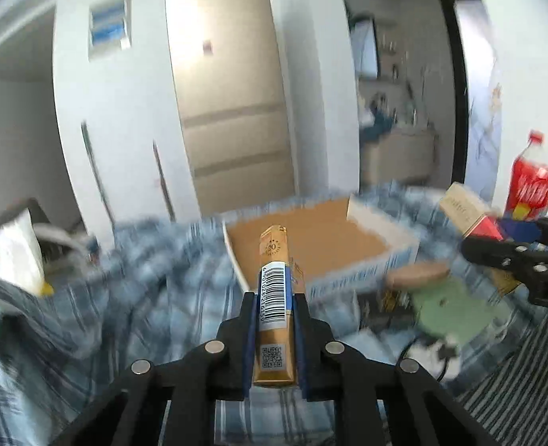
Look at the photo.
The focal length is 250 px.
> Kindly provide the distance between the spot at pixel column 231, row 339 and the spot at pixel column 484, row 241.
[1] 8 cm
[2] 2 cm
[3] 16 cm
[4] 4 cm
[3] 16 cm
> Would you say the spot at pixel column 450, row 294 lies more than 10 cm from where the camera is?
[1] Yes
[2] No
[1] Yes
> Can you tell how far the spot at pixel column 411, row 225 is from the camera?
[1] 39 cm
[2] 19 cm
[1] 39 cm
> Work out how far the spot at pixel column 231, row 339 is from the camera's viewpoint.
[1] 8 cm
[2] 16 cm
[1] 8 cm
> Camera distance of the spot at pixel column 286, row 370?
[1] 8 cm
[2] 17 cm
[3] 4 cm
[1] 8 cm
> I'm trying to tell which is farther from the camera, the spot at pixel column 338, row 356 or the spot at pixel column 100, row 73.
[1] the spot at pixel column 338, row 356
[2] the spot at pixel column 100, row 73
[2] the spot at pixel column 100, row 73
